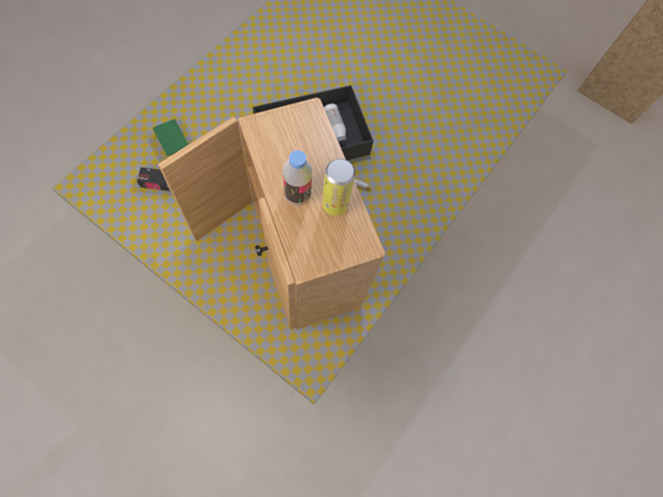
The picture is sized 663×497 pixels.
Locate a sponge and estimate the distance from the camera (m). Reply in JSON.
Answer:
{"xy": [170, 137], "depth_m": 1.454}

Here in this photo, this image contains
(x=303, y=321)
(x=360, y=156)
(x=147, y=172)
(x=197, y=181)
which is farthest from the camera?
(x=360, y=156)

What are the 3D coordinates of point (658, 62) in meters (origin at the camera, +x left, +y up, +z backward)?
(-1.339, 0.762, -2.103)

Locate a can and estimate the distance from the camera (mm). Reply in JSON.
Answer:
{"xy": [337, 186], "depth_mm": 895}

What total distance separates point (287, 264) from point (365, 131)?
0.662 metres

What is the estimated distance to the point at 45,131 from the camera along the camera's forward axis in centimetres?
219.3

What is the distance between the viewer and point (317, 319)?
129.4 cm

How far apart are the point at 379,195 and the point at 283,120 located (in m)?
0.472

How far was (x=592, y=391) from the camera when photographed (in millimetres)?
1938

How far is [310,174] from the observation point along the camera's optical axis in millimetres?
928

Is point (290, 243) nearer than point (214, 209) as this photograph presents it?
Yes

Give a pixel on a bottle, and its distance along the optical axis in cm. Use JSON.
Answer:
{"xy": [297, 179], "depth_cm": 91.8}

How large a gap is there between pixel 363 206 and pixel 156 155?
0.749 m

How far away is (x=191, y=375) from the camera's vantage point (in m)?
1.867

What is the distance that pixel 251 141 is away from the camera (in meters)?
1.061

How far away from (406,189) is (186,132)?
66.6 cm

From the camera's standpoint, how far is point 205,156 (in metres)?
1.099

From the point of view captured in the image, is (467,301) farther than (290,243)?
Yes

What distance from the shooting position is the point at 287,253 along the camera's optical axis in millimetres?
976

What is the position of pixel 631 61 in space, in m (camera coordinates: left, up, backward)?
(-1.270, 0.790, -2.170)
